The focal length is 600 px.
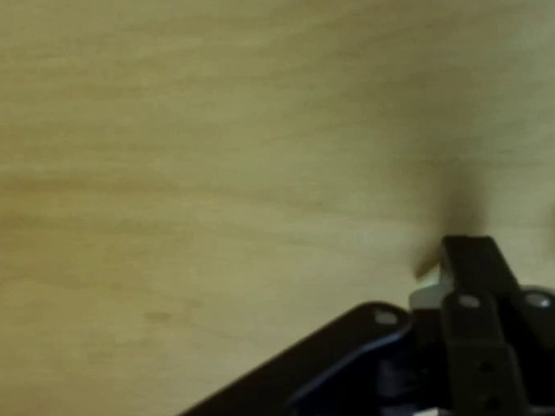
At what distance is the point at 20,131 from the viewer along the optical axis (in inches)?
6.66

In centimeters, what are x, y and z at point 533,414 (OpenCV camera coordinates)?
(4.0, 3.3, 8.9)

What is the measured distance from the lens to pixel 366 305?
122 millimetres

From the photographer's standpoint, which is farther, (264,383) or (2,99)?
(2,99)

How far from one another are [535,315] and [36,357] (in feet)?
0.504

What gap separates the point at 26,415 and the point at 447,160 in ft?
0.524

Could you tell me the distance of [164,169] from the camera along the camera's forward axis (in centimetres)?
16.9

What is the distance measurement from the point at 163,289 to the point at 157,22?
3.03 inches

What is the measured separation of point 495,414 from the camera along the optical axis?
0.082 meters

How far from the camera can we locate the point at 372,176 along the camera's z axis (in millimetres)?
162

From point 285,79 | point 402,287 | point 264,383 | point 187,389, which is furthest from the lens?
point 187,389

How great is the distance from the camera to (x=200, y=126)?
0.162m

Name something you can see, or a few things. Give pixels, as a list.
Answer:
- pale tile [430,278]

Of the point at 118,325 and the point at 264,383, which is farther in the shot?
the point at 118,325

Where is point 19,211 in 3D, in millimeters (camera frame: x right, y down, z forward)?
(-71, 1, 179)

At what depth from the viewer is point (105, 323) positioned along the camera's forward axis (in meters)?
0.191

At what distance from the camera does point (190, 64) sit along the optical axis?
15.6 cm

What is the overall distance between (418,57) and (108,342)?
0.417 feet
